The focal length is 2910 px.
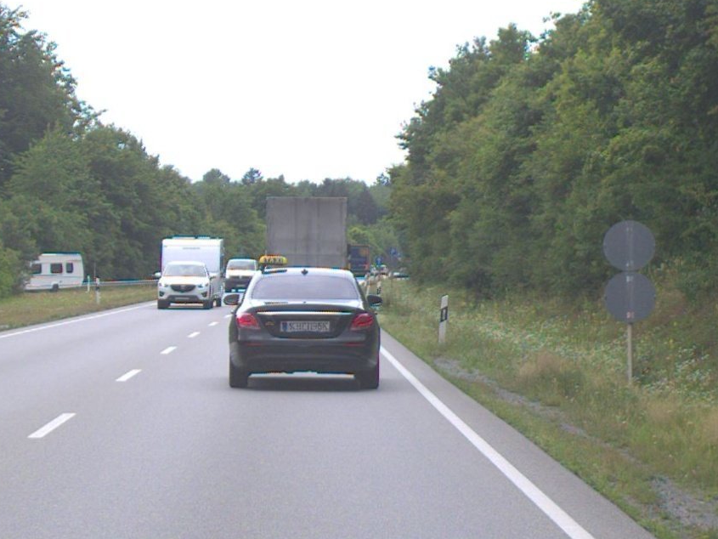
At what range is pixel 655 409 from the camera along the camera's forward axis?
92.8ft

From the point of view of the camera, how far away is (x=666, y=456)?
23293 millimetres

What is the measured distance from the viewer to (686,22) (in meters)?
45.6

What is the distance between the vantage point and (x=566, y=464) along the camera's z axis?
2194 centimetres

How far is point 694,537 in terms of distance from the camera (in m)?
16.2

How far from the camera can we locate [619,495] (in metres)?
19.1

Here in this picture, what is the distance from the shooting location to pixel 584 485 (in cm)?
1975
